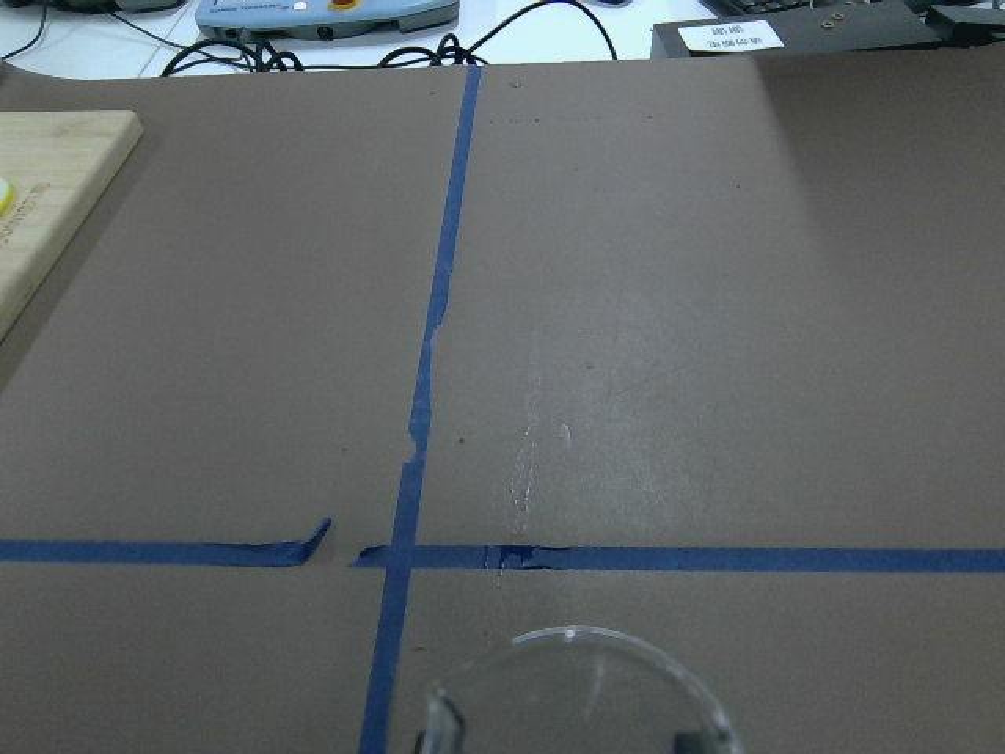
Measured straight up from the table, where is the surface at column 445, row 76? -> 0 centimetres
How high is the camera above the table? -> 28 centimetres
